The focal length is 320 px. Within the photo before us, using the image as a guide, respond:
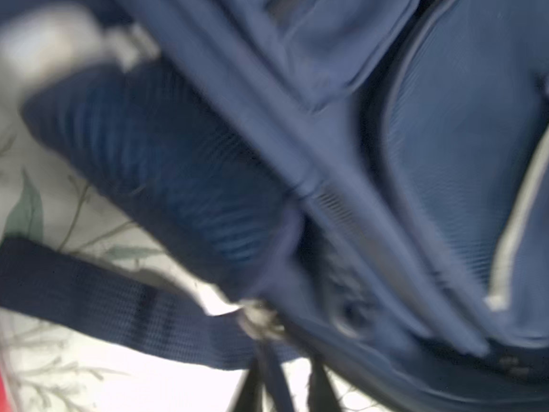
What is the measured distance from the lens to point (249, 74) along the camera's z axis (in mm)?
77

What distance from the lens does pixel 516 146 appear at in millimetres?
158

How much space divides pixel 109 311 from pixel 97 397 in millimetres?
34

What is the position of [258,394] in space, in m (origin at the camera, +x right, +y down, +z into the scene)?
(-0.004, 0.042, 0.078)

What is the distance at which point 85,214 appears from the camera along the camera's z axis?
140mm

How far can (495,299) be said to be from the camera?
0.418 feet

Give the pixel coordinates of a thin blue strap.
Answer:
(279,375)

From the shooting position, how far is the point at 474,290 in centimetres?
12.1

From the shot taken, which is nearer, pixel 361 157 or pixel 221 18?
pixel 221 18

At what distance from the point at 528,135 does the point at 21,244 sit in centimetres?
24.4

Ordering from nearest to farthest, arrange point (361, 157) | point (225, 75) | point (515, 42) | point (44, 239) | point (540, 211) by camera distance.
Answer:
point (225, 75) → point (361, 157) → point (44, 239) → point (540, 211) → point (515, 42)

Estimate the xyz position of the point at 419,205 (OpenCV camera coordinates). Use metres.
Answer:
(0.050, 0.000, 0.108)

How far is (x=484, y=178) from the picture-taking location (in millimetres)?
136

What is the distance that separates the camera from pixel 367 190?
0.306 ft

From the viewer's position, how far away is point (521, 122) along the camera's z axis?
16.5 centimetres

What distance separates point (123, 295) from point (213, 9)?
0.374ft

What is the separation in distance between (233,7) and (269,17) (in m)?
0.011

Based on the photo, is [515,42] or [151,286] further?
[515,42]
